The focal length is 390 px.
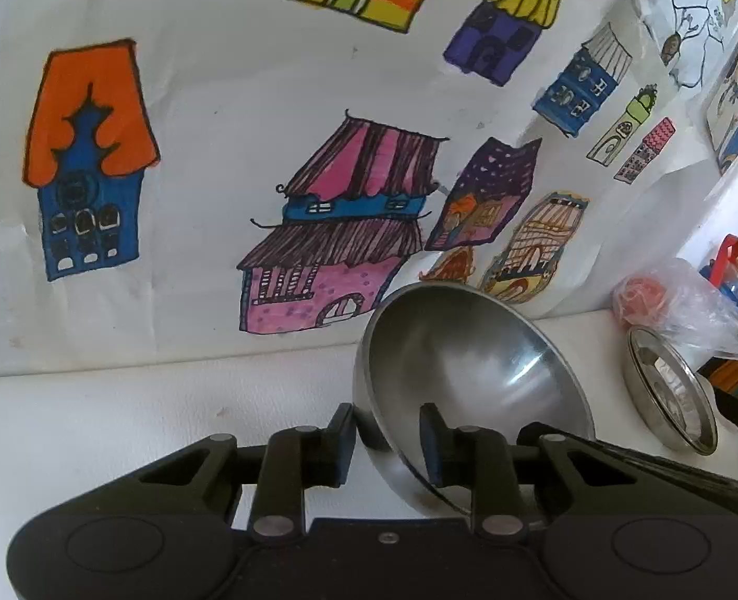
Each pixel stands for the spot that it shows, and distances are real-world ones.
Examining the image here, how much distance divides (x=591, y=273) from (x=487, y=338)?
19.8 centimetres

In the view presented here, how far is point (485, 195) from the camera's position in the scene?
173 mm

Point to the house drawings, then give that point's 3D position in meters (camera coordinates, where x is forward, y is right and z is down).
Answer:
(332, 231), at (0.152, -0.014, -0.027)

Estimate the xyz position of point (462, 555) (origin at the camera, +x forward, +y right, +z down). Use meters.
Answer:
(0.051, 0.014, 0.040)

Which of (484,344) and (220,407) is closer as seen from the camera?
(220,407)

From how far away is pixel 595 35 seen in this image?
0.389 feet

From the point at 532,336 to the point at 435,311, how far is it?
55 millimetres

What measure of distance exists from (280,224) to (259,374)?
0.247ft

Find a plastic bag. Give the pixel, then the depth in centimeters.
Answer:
[697, 310], 32.0 centimeters

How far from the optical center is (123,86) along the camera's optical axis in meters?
0.076

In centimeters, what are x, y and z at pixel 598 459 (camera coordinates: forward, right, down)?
(7.7, 5.5, 3.8)

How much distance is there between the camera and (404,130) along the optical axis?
0.128 m

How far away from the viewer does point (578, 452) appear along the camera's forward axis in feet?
0.270

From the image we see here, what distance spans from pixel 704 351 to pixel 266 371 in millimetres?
524

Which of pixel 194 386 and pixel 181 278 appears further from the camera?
pixel 194 386

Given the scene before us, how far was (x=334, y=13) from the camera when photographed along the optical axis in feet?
0.284

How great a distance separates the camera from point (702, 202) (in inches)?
13.77

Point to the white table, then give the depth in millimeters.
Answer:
(123, 419), 131 millimeters

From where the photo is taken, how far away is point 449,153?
0.144 meters

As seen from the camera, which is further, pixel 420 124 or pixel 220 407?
pixel 220 407
